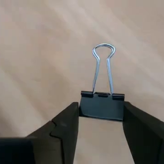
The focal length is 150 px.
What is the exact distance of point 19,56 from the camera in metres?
0.179

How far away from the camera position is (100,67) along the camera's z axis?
0.514 feet

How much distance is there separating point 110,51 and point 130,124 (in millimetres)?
92

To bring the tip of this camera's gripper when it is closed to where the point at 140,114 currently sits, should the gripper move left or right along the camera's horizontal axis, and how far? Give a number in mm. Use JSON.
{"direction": "right", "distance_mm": 20}

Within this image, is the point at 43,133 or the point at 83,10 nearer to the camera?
the point at 43,133

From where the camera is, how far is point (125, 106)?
95 mm

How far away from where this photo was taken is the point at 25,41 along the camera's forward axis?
17.8cm

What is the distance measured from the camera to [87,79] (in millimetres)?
160

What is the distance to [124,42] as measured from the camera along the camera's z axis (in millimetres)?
152

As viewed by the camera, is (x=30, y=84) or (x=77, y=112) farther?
(x=30, y=84)

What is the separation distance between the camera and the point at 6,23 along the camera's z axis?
0.188 meters

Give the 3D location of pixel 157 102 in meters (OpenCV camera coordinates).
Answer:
(0.075, 0.020, 0.144)

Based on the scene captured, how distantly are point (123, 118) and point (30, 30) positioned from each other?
14.8 cm

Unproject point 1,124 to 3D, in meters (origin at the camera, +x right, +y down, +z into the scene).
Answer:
(-0.098, 0.052, 0.181)

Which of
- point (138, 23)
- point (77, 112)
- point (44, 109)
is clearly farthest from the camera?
point (44, 109)

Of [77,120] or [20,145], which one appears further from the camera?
[77,120]

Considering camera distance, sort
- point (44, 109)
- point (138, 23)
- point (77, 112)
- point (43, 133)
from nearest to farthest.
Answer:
point (43, 133), point (77, 112), point (138, 23), point (44, 109)

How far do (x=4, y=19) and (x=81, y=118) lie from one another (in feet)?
0.519

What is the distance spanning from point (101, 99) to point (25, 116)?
110 mm

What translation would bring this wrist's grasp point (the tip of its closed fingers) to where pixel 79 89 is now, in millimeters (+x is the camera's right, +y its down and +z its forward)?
(-16, -11, 52)

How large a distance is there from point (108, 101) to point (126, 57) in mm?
68

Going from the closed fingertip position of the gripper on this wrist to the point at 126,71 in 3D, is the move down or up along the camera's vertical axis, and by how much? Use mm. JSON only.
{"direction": "up", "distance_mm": 30}

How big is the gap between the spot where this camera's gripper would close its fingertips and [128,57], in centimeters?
7.0

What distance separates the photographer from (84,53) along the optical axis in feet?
0.527

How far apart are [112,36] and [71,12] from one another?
0.055 m

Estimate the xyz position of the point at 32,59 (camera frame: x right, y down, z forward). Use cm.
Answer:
(-5.9, -2.6, 17.5)

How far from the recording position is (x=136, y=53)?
0.488 ft
